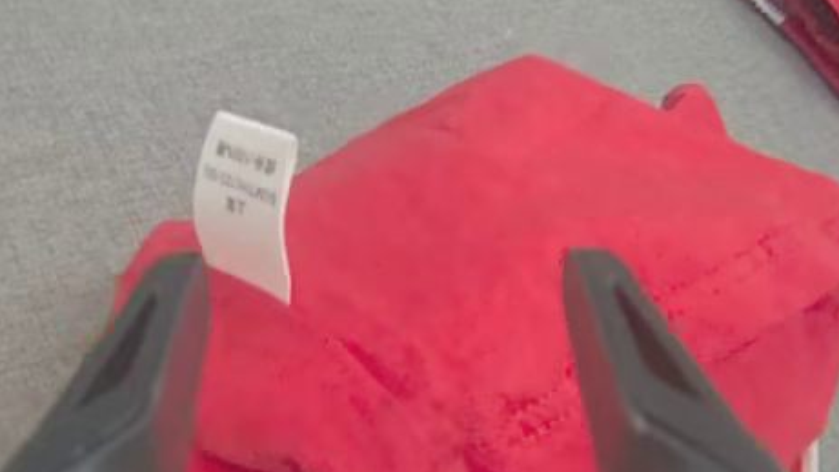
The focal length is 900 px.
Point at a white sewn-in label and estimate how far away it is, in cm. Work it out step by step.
Pixel: (248, 161)
Endpoints: (240, 277), (248, 119)
Span in the image = √((248 - 240)² + (277 - 119)²) = 158 px
Physical span ≈ 2.9 cm
Depth = focal length · physical span / span in the image = 900 · 2.9 / 158 = 16.5 cm
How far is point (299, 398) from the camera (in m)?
0.14
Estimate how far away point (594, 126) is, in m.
0.23
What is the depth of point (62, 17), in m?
0.29
